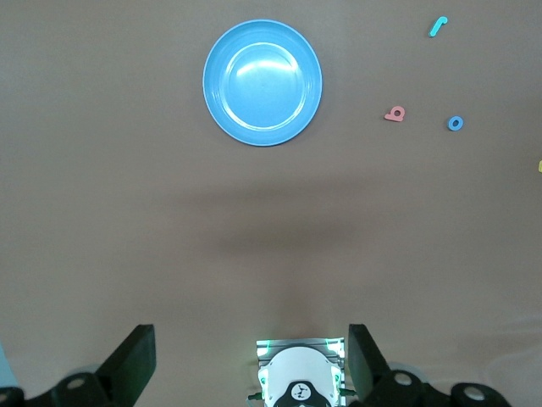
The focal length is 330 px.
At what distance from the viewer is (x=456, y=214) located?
2.063 ft

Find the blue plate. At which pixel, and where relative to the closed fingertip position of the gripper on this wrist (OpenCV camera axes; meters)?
[263,83], offset (-0.006, -0.272, 0.393)

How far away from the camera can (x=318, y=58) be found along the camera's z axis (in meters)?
0.549

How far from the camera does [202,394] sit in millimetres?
769

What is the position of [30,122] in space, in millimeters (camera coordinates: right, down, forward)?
(-436, -152, 584)

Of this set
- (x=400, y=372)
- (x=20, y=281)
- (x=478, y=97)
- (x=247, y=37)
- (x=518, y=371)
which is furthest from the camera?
(x=518, y=371)

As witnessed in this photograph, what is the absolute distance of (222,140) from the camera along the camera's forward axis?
1.940 feet

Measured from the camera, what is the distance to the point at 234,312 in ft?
2.295

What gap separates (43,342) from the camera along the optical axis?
2.392ft

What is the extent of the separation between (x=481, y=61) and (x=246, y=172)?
0.444 metres

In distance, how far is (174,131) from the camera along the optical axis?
58.7cm

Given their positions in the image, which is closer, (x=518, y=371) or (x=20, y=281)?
(x=20, y=281)

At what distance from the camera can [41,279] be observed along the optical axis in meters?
0.681

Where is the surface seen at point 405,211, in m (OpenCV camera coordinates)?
(0.253, 0.008, 0.628)

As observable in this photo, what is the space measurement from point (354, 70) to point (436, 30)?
0.142 meters

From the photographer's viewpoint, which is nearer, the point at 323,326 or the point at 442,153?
the point at 442,153

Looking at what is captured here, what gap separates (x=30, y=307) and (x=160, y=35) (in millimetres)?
625

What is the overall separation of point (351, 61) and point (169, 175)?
1.241 ft
